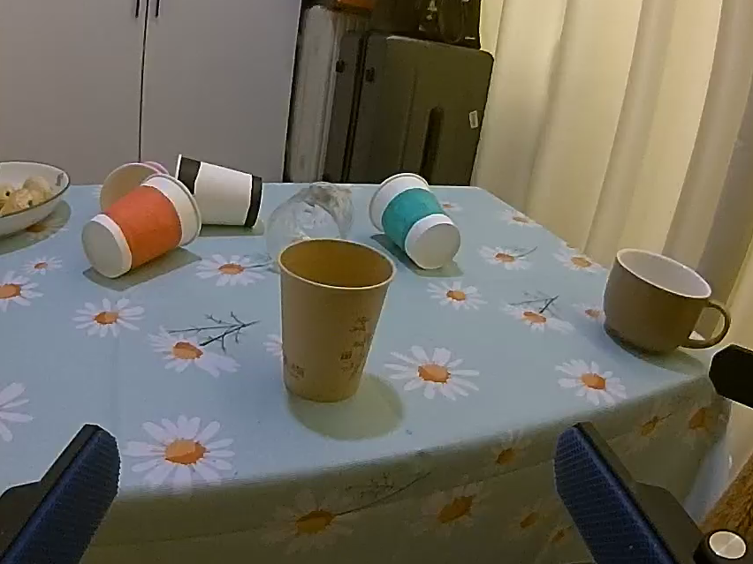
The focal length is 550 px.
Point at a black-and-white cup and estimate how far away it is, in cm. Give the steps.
Location: (221, 190)
Opposite edges: (209, 226), (222, 166)
Size in the image = √((222 - 209)² + (226 - 166)²) = 61 px
Physical size ≈ 6.3 cm
Distance from the camera = focal length × physical size / size in the image = 550 × 6.3 / 61 = 56.8 cm
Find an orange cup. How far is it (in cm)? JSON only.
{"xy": [141, 236], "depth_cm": 43.8}
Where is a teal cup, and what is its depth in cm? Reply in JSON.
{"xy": [414, 221], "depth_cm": 53.2}
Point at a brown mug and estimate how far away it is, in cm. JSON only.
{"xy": [657, 300], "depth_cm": 41.1}
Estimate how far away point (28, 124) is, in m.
1.512
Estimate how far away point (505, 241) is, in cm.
64.9
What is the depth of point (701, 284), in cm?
43.6
